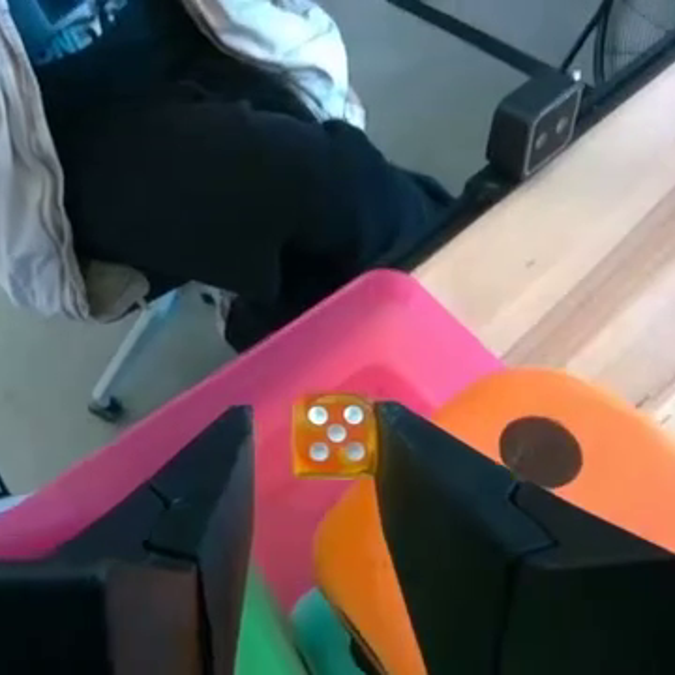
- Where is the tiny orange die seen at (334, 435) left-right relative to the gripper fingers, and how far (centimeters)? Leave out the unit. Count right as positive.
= 0.1
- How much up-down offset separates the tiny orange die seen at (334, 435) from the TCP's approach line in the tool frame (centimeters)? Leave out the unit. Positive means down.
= -0.2
